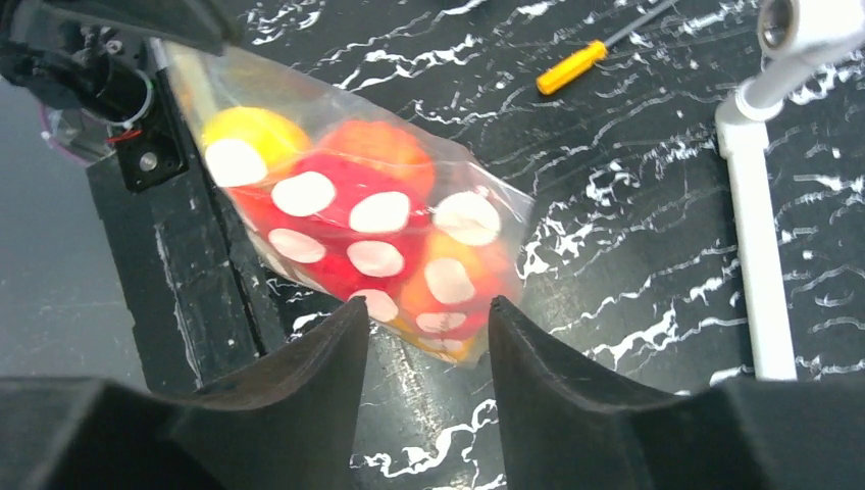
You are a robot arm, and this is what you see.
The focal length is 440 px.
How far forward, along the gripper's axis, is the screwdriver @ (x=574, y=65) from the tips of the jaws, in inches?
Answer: 11.7 inches.
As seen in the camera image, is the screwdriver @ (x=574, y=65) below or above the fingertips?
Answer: Above.
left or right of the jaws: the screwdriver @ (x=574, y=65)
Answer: Right.
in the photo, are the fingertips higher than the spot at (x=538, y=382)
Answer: Yes.
